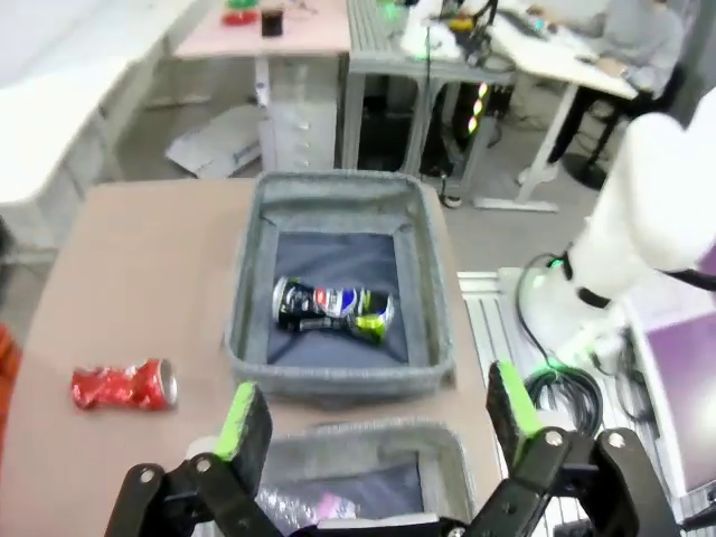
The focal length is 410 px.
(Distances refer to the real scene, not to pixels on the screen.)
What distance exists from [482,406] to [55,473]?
50.0cm

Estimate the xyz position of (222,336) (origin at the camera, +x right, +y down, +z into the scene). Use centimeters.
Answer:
(-16.0, 7.2, 45.4)

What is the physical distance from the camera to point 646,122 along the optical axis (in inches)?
15.04

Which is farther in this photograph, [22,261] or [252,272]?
[22,261]

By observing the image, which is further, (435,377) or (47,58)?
(47,58)

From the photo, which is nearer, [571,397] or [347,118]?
[571,397]

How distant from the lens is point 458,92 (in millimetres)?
1862

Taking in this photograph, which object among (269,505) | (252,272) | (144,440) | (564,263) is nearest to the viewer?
(269,505)

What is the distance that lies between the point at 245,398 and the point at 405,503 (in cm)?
31.1

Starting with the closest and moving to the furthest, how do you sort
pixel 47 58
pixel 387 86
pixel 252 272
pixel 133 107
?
pixel 252 272 < pixel 47 58 < pixel 387 86 < pixel 133 107

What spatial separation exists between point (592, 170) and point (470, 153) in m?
1.170

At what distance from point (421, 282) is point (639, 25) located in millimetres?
1941

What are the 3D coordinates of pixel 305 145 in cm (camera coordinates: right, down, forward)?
(-22.5, -55.4, 167.7)

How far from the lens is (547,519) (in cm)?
46.6

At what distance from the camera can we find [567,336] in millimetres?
568

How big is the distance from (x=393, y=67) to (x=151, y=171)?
1.363 metres

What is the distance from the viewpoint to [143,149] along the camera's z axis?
79.04 inches

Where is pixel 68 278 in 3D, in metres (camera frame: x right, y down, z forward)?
(-0.410, 0.004, 0.473)

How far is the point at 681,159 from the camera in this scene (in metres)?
0.312

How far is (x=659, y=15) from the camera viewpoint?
1.204m

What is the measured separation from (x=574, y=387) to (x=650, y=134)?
0.400 m

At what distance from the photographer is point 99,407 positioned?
380 mm

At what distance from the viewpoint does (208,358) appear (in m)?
0.436
